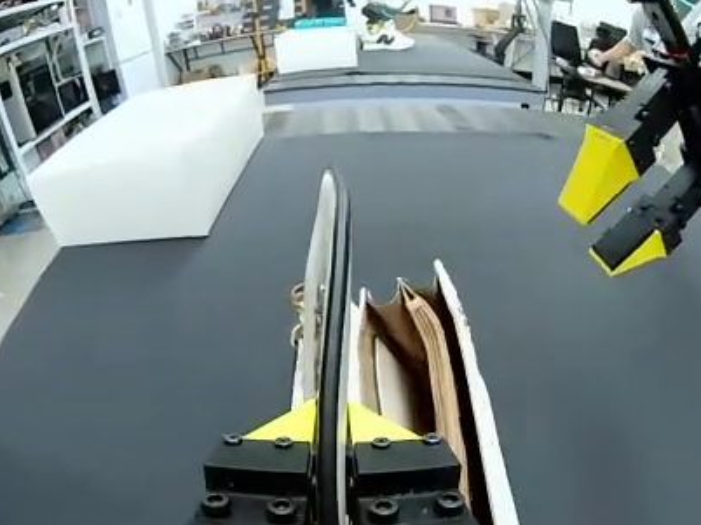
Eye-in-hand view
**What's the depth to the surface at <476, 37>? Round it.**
From the viewpoint of this photo, the surface at <476, 37> is 3.9 metres away.

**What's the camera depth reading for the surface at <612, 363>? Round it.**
Along the camera's viewing axis, the surface at <612, 363> is 0.3 metres out.

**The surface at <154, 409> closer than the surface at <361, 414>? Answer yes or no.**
no

